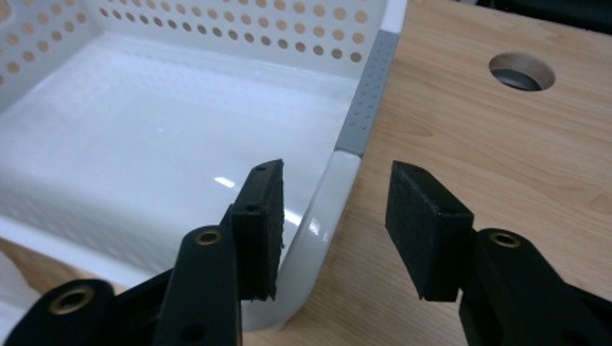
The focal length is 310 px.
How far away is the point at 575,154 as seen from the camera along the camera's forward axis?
0.684ft

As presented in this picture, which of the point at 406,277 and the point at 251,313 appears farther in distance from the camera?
the point at 406,277

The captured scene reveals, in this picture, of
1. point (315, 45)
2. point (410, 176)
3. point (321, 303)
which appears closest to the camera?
point (410, 176)

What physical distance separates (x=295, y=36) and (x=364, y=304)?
19.4 cm

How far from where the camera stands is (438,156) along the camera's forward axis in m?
0.210

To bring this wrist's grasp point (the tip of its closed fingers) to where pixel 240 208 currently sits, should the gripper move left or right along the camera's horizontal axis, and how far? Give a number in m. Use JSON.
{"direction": "left", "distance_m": 0.024}

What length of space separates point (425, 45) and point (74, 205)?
0.300 meters

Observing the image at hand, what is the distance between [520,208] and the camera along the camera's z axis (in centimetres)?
18.8

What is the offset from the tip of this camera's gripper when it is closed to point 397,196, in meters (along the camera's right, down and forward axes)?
(0.020, -0.001, -0.016)

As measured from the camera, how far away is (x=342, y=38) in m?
0.230

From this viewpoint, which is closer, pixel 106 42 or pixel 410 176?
pixel 410 176

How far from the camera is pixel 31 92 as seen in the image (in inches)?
10.22

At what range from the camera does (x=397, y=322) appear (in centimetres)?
15.5

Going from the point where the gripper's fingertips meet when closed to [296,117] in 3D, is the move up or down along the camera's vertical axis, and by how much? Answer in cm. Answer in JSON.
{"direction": "up", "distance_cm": 5.0}

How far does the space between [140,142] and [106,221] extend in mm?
63

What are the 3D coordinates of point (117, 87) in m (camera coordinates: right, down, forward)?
(-0.156, -0.072, 0.259)

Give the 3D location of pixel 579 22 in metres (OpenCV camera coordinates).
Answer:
(0.527, -0.291, 0.598)

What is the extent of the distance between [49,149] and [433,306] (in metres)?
0.273

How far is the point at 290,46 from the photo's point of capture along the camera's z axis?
9.77 inches

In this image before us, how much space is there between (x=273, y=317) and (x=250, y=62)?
8.99 inches

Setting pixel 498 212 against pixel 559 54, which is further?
pixel 559 54

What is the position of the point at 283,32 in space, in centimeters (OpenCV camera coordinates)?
(-1.6, -10.9, 24.1)

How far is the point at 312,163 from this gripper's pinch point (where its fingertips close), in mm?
98

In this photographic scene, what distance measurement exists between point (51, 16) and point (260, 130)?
0.684 ft

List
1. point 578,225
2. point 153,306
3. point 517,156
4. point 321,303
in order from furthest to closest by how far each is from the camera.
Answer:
point 517,156
point 578,225
point 321,303
point 153,306

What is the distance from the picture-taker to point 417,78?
25.4 centimetres

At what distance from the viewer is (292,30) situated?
0.238 m
